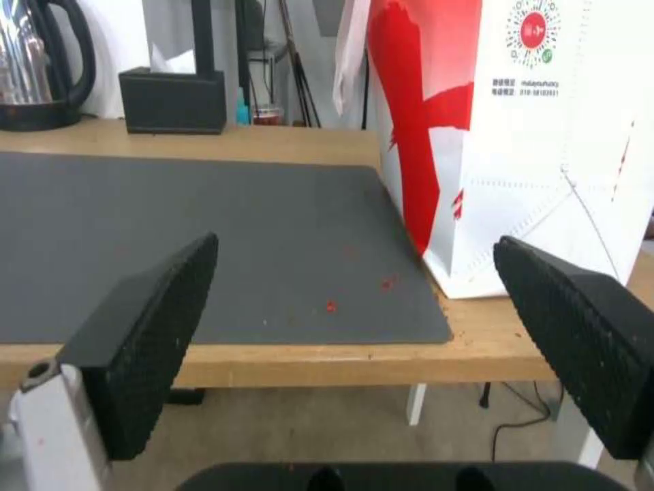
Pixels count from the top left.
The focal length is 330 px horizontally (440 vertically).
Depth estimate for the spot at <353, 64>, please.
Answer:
14 inches
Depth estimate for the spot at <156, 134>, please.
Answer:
28 inches
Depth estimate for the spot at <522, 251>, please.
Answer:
4 inches
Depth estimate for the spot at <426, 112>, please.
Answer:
12 inches
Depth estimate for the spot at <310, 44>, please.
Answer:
104 inches
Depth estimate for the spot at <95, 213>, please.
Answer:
17 inches
